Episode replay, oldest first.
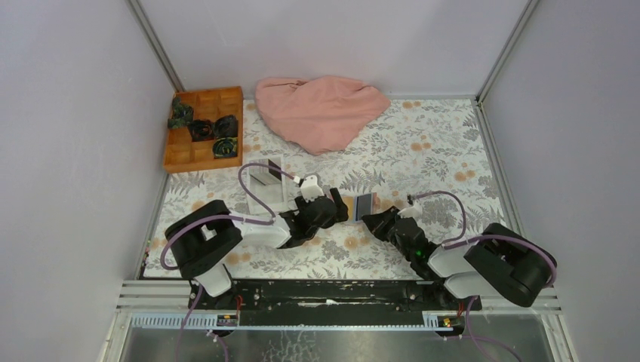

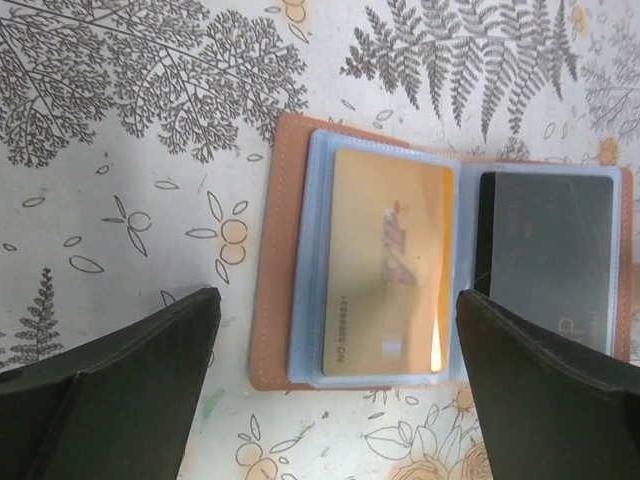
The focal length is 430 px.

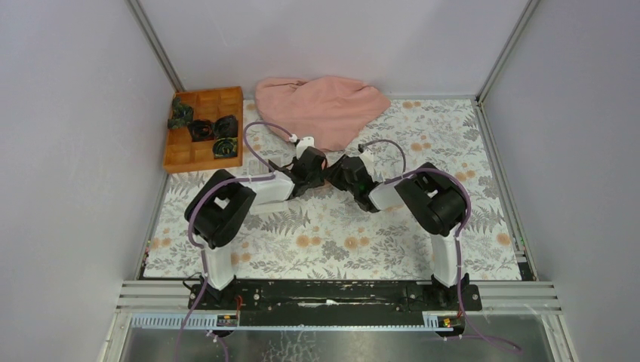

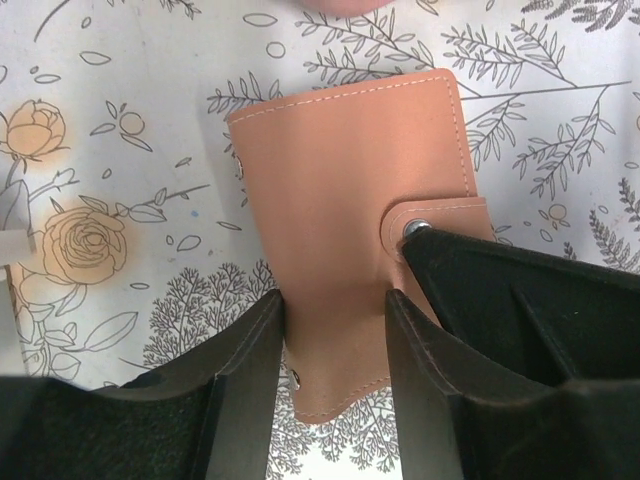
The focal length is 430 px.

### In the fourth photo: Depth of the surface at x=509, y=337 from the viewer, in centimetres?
11.6

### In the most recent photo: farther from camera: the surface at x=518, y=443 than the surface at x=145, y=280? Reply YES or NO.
NO

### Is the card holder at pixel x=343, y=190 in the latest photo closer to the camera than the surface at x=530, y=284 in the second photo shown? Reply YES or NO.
YES

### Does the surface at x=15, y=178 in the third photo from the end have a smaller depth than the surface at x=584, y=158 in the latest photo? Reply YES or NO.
YES

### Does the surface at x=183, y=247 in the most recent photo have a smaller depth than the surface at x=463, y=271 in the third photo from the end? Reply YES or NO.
YES

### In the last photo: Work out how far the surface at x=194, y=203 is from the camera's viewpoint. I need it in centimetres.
15.3

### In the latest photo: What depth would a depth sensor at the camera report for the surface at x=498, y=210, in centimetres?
16.8

